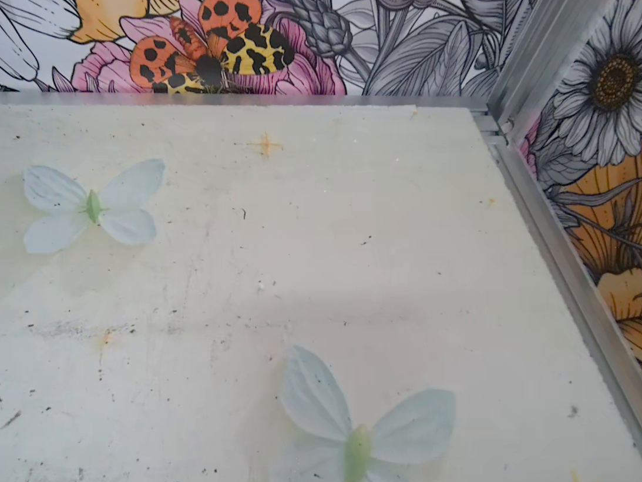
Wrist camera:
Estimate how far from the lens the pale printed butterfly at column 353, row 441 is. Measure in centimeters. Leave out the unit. 21.2
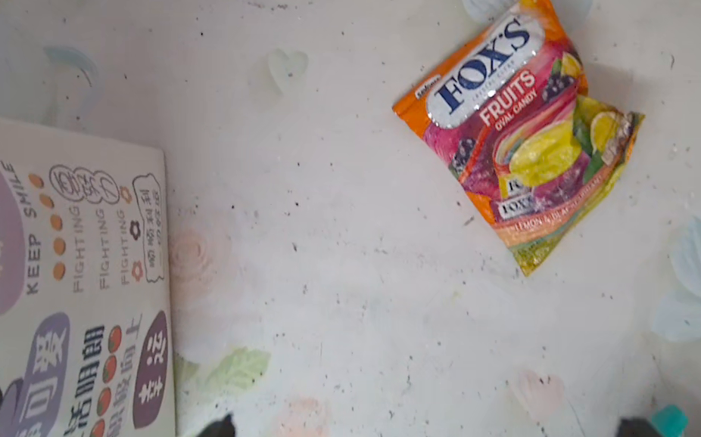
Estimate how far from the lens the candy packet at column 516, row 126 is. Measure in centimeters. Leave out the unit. 32.7
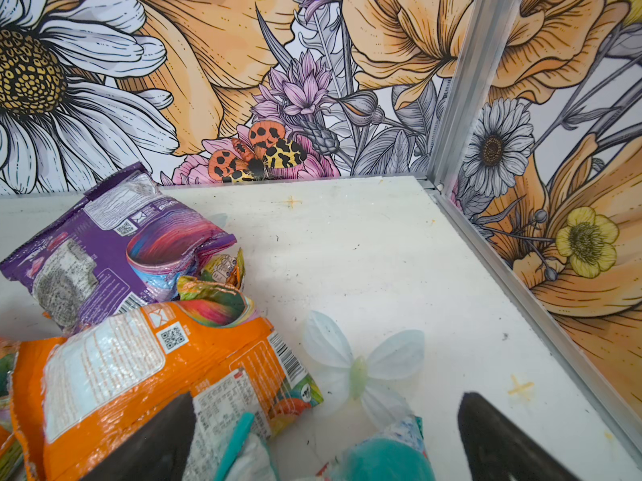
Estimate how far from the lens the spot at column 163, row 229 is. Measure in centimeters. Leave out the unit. 20.8
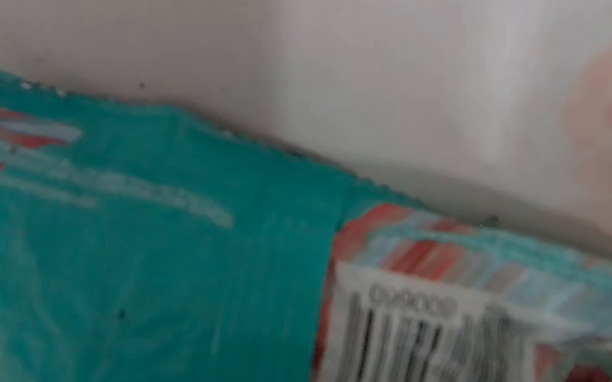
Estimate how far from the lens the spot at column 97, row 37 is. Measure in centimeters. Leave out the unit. 7.9
